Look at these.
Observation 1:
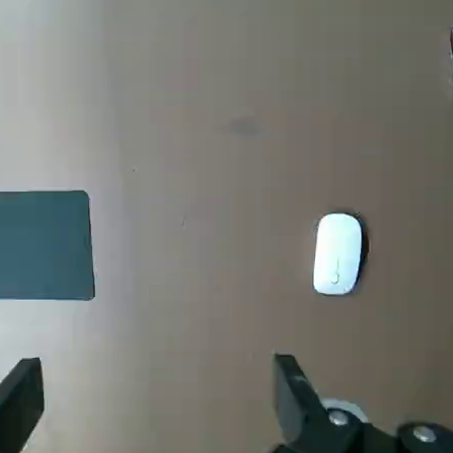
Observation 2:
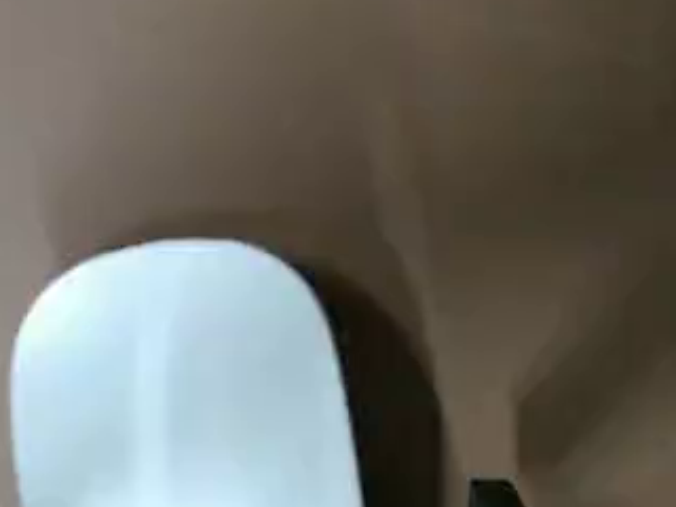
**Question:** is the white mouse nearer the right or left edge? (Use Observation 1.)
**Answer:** right

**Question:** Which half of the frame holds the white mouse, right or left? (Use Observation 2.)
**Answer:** left

